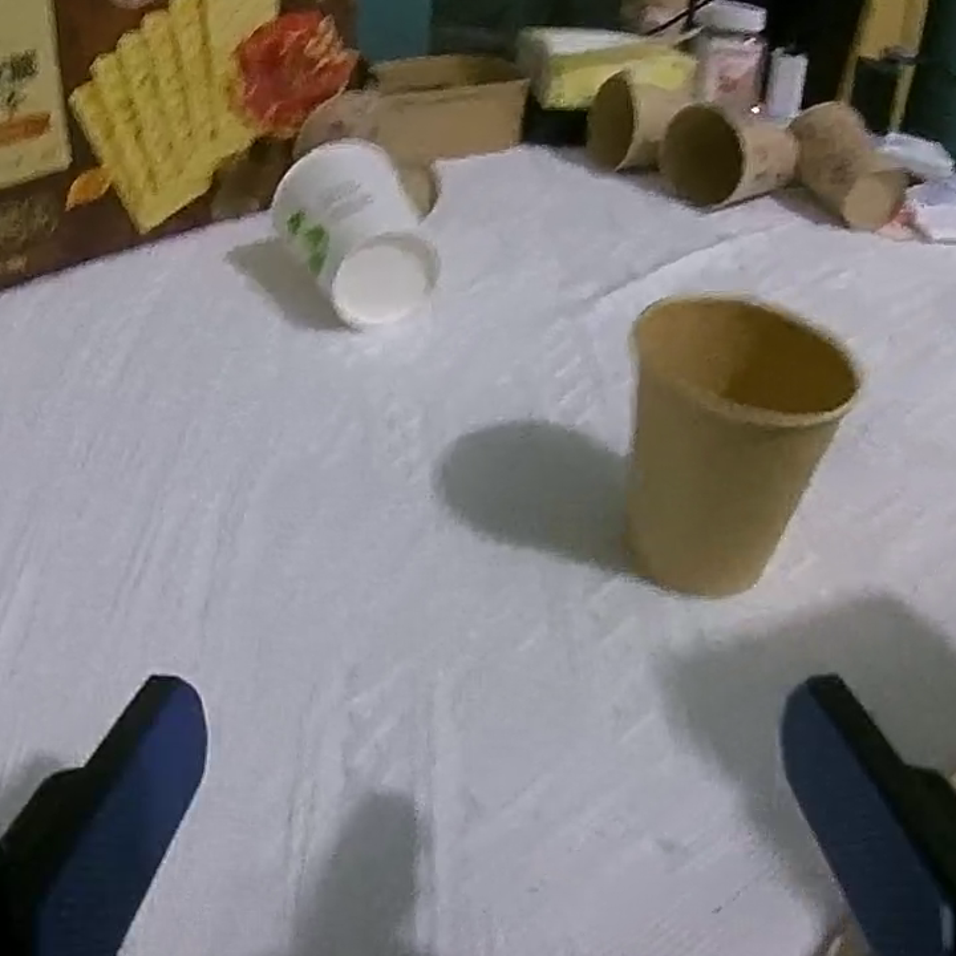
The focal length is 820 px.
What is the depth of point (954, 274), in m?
0.494
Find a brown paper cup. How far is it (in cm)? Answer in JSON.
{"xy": [709, 416], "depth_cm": 21.5}
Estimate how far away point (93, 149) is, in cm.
41.7
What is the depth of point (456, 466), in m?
0.316
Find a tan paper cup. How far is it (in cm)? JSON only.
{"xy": [716, 158], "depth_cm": 53.1}
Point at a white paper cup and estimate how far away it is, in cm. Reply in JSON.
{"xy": [340, 206], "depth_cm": 37.7}
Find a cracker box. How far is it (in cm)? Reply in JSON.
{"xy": [82, 51], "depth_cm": 37.9}
